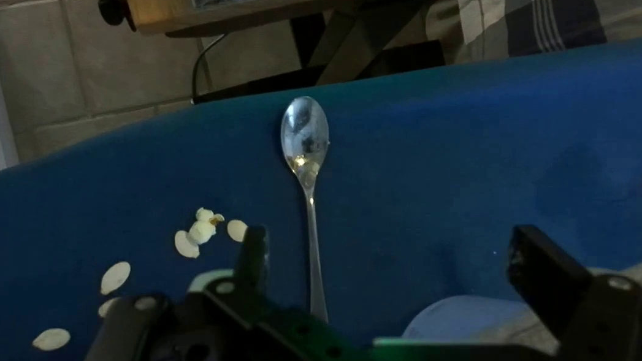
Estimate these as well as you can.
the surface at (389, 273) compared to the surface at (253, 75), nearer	The surface at (389, 273)
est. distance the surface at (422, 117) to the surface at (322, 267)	12.9cm
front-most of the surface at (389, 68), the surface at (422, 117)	The surface at (422, 117)
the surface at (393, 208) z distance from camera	32.2cm
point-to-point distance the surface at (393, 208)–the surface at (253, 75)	90.1cm
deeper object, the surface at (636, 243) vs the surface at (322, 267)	The surface at (636, 243)
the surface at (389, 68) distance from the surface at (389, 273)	86.9cm
